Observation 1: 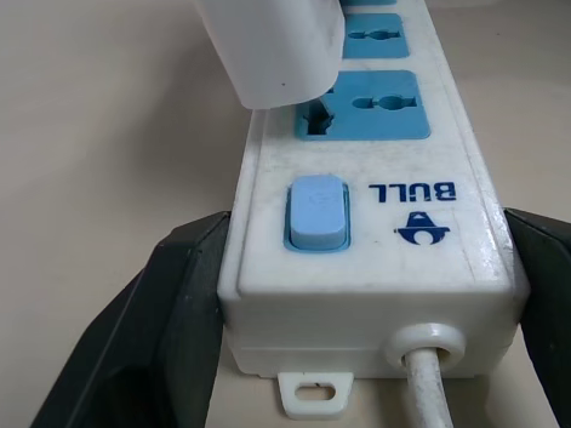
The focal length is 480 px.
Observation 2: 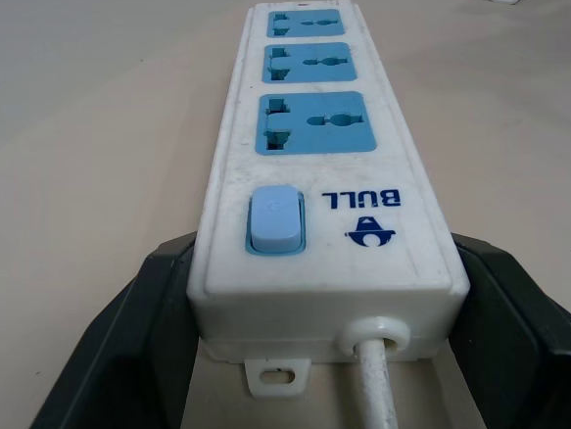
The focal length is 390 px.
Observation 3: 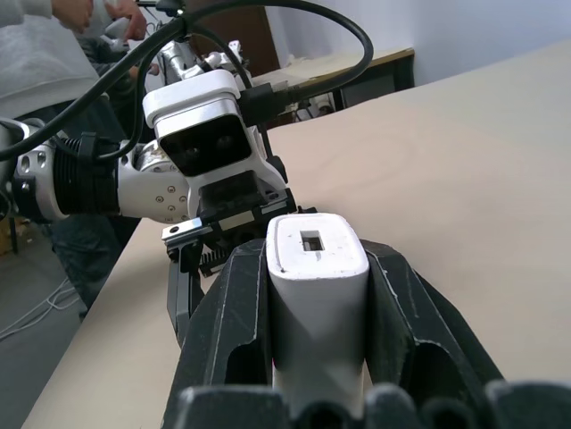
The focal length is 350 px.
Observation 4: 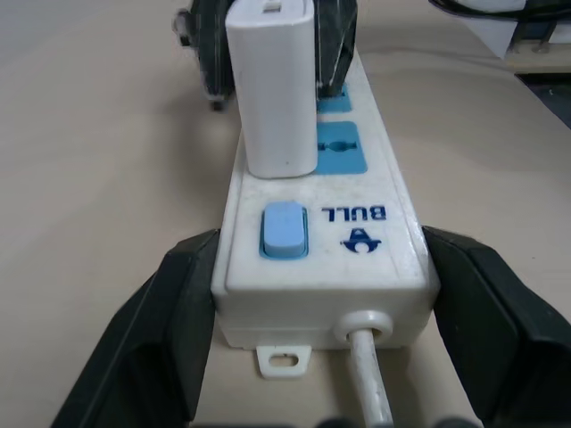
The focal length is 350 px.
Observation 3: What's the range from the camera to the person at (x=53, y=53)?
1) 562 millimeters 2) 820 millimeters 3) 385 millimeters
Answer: 2) 820 millimeters
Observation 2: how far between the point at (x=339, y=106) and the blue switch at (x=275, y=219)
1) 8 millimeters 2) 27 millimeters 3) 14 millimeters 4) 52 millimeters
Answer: 4) 52 millimeters
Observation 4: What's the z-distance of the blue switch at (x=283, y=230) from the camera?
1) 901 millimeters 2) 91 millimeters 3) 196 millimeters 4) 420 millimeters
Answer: 2) 91 millimeters
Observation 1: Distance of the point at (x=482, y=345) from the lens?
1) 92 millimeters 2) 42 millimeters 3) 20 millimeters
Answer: 1) 92 millimeters
